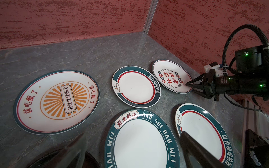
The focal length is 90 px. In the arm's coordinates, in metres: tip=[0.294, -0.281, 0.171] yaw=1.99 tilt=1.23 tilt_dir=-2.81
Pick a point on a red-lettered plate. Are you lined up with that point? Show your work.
Red-lettered plate: pixel (170, 75)
Where the gripper would land if lowered vertically: (115, 160)
Error right in the picture ≈ 0.224 m
Error up in the picture ≈ 0.308 m
Picture right, in the arm's axes = (cos(yaw), sin(yaw)) = (cos(1.99), sin(1.99)) = (-0.407, 0.913)
Picture up, in the arm's axes = (-sin(yaw), cos(yaw)) = (-0.913, -0.407)
Move = error right × picture right + error up × picture up = 0.224 × (-0.407, 0.913) + 0.308 × (-0.913, -0.407) = (-0.372, 0.079) m
Goal = tip + move = (0.294, -0.281) + (-0.372, 0.079) = (-0.078, -0.202) m
Distance to move = √((-0.372)² + 0.079²) = 0.380 m
Lined up (within 0.02 m)? 0.380 ≥ 0.02, so no
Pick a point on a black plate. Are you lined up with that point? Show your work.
Black plate: pixel (43, 160)
Where the gripper would land if lowered vertically: (115, 160)
Error right in the picture ≈ -0.130 m
Error up in the picture ≈ -0.004 m
Picture right, in the arm's axes = (cos(yaw), sin(yaw)) = (cos(1.99), sin(1.99)) = (-0.407, 0.913)
Picture up, in the arm's axes = (-sin(yaw), cos(yaw)) = (-0.913, -0.407)
Move = error right × picture right + error up × picture up = -0.130 × (-0.407, 0.913) + (-0.004) × (-0.913, -0.407) = (0.057, -0.117) m
Goal = tip + move = (0.294, -0.281) + (0.057, -0.117) = (0.351, -0.398) m
Distance to move = √(0.057² + (-0.117)²) = 0.130 m
Lined up (within 0.02 m)? 0.130 ≥ 0.02, so no
